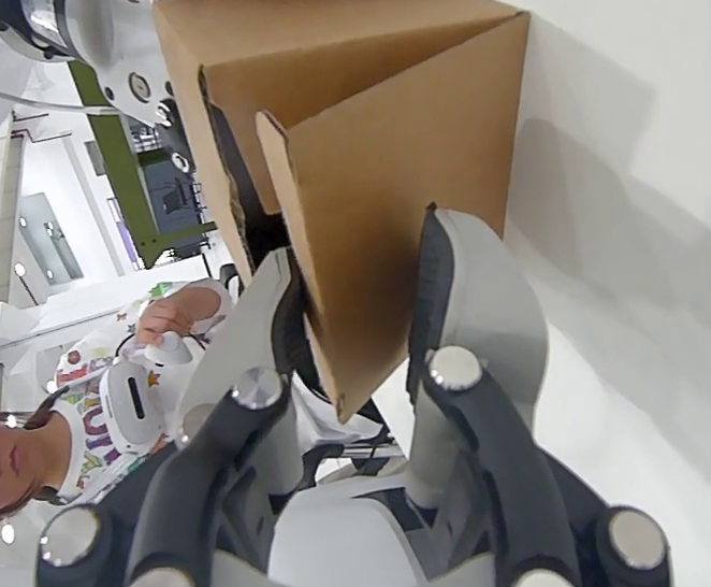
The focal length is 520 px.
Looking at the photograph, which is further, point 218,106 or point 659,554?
point 218,106

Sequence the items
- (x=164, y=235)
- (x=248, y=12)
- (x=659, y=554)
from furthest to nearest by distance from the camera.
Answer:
(x=164, y=235), (x=248, y=12), (x=659, y=554)

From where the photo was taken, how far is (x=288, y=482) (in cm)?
9.2

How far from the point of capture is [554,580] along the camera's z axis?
59 mm

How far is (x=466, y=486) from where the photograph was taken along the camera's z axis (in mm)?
80

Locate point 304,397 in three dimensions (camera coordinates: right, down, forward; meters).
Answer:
(-0.091, 0.174, 0.870)

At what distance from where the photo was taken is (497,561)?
0.210 ft

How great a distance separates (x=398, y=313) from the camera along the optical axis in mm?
138

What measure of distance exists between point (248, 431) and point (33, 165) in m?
6.543

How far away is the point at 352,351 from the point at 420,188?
4.4cm

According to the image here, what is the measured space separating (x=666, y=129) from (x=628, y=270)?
0.117ft

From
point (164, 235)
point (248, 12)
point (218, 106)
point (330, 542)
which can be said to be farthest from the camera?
point (164, 235)

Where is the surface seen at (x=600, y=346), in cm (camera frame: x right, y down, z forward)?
(6.7, 1.5, 13.8)

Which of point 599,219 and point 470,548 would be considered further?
point 599,219

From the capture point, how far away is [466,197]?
5.35 inches

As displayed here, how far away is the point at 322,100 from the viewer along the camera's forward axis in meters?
0.111

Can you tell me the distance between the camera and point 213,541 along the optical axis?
0.068m

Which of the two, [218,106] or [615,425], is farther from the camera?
[615,425]

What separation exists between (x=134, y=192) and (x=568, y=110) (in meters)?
1.059

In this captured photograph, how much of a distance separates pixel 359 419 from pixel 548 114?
0.826m

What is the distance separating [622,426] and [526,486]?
88mm

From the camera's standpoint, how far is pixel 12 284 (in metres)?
5.830

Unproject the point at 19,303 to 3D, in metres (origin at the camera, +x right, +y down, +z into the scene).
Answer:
(-3.890, 0.125, 5.920)
